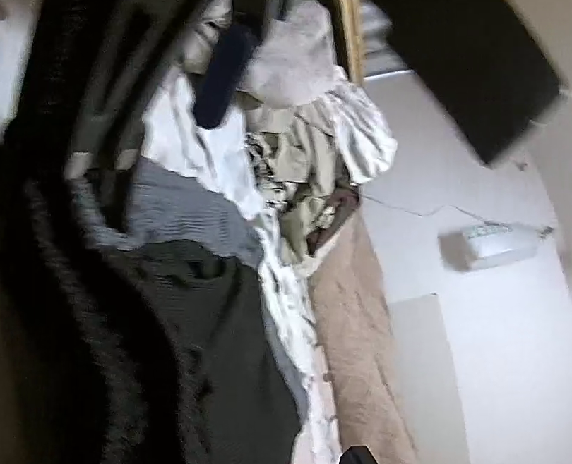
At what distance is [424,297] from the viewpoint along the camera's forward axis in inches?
55.80

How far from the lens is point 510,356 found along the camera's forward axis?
131.5 cm

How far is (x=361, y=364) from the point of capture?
3.615 feet

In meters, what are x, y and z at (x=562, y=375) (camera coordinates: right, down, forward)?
(1.002, 0.428, 1.261)

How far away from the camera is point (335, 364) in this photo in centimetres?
108.0

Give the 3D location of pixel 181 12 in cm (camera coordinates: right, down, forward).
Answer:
(-1.9, -4.6, 7.8)

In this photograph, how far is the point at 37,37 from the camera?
0.068m

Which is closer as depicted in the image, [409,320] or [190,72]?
[190,72]

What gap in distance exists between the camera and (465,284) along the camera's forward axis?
1.411 m

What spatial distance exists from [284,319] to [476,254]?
883mm

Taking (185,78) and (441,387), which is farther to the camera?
(441,387)

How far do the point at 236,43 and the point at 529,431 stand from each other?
1556 millimetres

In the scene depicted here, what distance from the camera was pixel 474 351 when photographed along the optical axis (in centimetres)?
134.0

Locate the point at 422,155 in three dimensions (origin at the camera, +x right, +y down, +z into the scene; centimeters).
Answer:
(50.9, -30.3, 156.6)

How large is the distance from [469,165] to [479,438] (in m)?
0.968

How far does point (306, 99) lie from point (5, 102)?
0.488 m

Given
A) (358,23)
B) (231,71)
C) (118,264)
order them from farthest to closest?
1. (358,23)
2. (231,71)
3. (118,264)

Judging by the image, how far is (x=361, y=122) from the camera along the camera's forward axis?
869 millimetres

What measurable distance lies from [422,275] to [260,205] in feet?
3.206

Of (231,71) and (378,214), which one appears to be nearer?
(231,71)

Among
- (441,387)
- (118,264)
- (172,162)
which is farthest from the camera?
(441,387)

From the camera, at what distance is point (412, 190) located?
1.534m

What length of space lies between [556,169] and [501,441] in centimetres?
97.1
